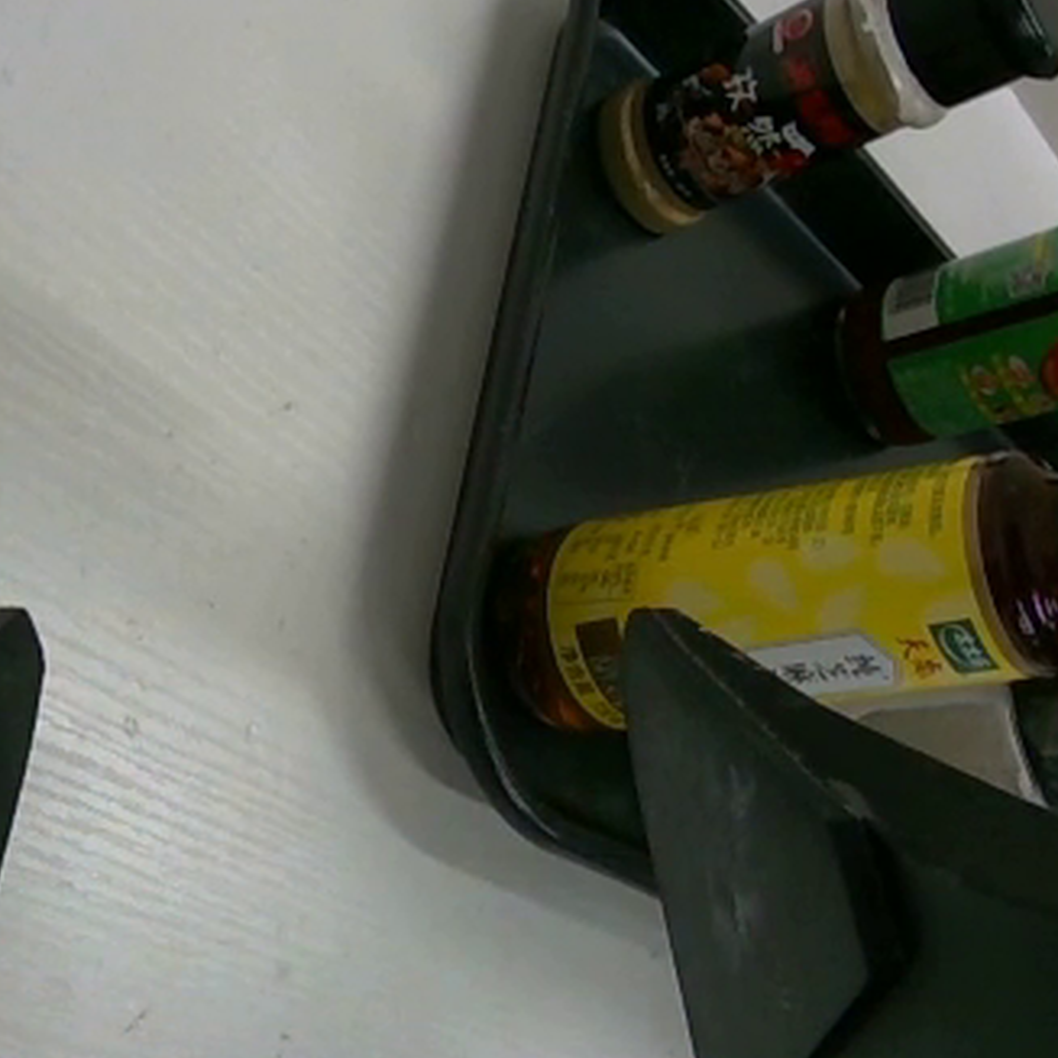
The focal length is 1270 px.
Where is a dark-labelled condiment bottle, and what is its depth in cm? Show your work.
Pixel: (939, 24)
Endpoints: (807, 0), (865, 143)
Size in pixels = √((865 - 807)² + (143 - 0)²) = 154 px
Physical size ≈ 3.5 cm
Depth = focal length · physical size / size in pixels = 1270 · 3.5 / 154 = 28.9 cm
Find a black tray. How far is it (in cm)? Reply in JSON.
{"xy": [658, 373], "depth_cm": 32.7}
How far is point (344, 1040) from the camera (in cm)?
22.1
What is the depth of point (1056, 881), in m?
0.068
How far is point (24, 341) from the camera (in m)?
0.206
